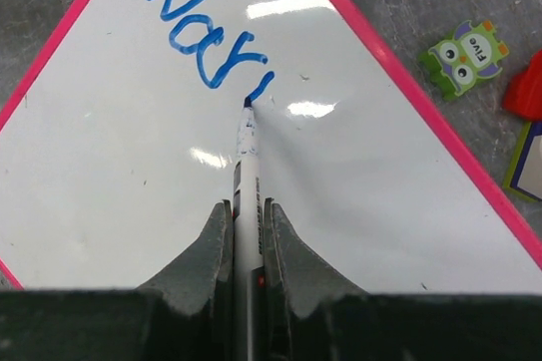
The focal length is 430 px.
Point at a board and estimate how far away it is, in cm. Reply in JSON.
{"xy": [213, 18], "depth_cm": 17.9}
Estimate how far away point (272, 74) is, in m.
0.177
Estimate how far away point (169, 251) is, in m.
0.228
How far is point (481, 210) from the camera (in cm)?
16.3
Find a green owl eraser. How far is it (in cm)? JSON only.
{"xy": [459, 62], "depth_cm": 36.8}
